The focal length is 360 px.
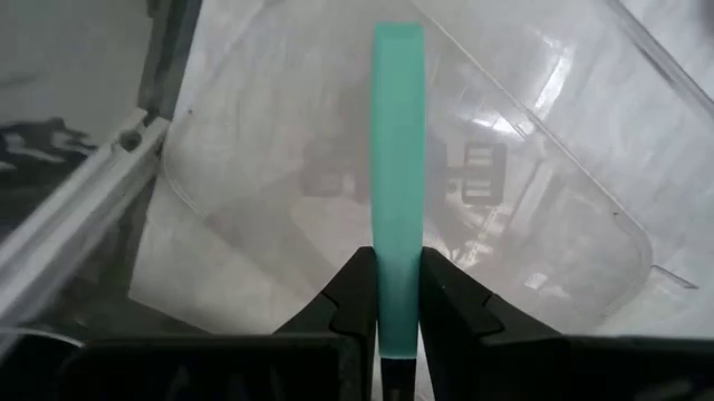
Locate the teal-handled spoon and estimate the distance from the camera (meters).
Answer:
[398, 145], 0.093 meters

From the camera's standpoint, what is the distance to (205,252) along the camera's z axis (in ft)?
0.644

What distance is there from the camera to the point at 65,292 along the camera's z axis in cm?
15.6

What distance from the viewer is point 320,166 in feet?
0.584

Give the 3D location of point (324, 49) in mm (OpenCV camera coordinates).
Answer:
(-16, -70, 164)

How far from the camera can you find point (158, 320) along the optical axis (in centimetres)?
20.7

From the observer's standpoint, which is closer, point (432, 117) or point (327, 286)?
point (327, 286)

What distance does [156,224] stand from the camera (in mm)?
195

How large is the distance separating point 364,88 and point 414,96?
80 mm

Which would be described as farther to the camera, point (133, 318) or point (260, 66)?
point (133, 318)

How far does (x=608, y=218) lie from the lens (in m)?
0.172

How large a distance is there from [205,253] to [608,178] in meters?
0.206

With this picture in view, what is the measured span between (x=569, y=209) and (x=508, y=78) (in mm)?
69

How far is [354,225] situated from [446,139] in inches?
2.43

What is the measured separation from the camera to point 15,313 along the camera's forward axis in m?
0.135

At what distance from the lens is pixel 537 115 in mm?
163

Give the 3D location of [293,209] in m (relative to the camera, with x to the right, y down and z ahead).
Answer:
(-0.034, 0.003, 0.185)

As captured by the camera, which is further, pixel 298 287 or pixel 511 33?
pixel 298 287
